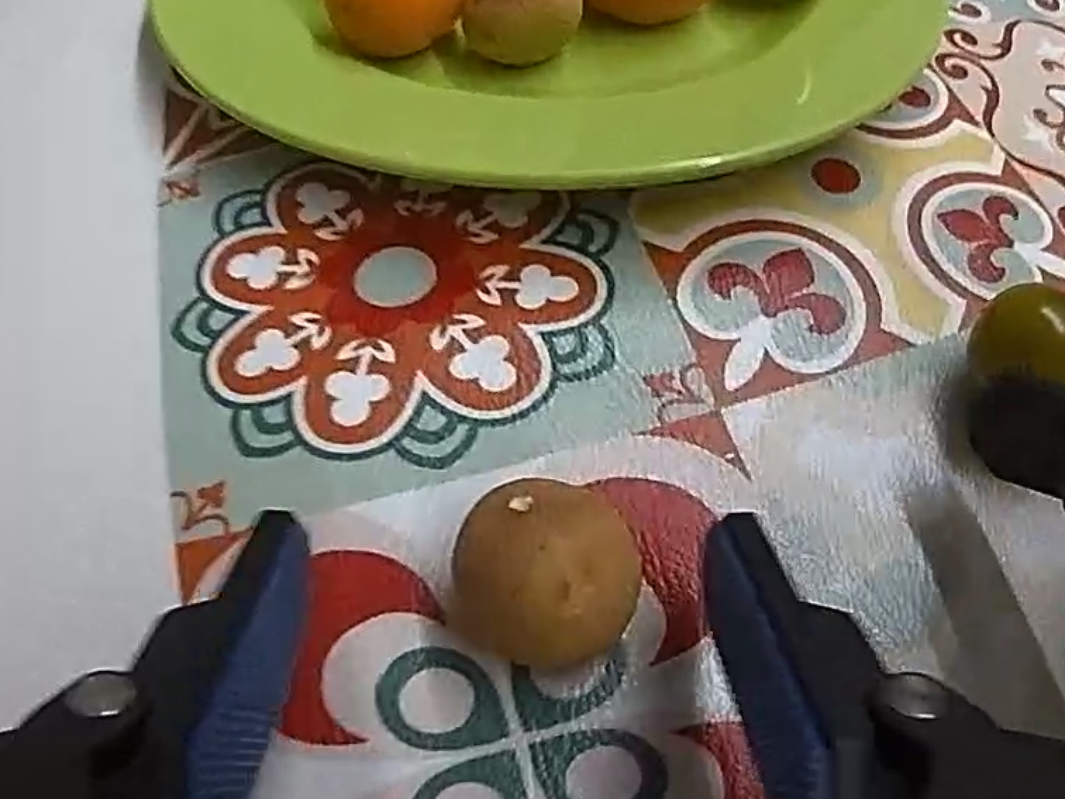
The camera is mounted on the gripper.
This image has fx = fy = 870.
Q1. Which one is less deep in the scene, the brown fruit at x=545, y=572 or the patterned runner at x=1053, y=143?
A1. The brown fruit sits closer.

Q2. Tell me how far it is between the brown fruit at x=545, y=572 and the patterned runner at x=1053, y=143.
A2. Somewhere around 17.5 cm.

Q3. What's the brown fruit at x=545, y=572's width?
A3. My estimate is 2.7 cm.

